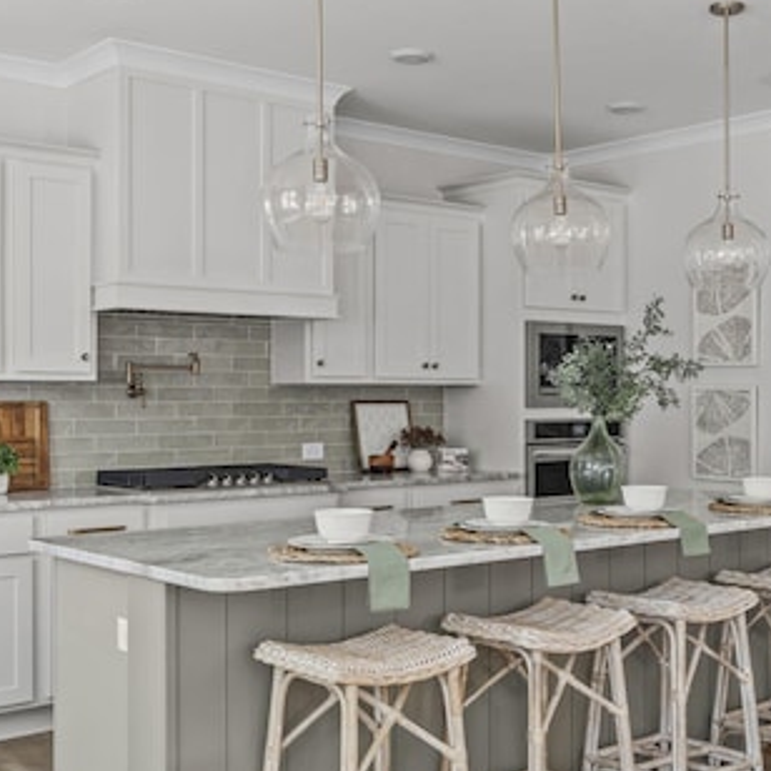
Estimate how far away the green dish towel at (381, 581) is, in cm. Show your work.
Edge pixels: (379, 540), (394, 612)
Actual size ~ 17.2 cm
Size in pixels = sqrt((394 - 379)**2 + (612 - 540)**2) = 74 px
Focal length ~ 1290 px
Distance = focal length * actual size / size in pixels = 1290 * 17.2 / 74 = 299.8 cm
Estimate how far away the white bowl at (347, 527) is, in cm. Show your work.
Edge pixels: (314, 524), (372, 524)
Actual size ~ 14.1 cm
Size in pixels = 372 - 314 = 58 px
Distance = focal length * actual size / size in pixels = 1290 * 14.1 / 58 = 313.6 cm
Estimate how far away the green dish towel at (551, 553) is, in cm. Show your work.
Edge pixels: (539, 521), (570, 587)
Actual size ~ 19.2 cm
Size in pixels = sqrt((570 - 539)**2 + (587 - 521)**2) = 73 px
Distance = focal length * actual size / size in pixels = 1290 * 19.2 / 73 = 339.3 cm
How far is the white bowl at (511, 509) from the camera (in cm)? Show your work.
Edge pixels: (482, 511), (532, 511)
Actual size ~ 14.2 cm
Size in pixels = 532 - 482 = 50 px
Distance = focal length * actual size / size in pixels = 1290 * 14.2 / 50 = 366.4 cm
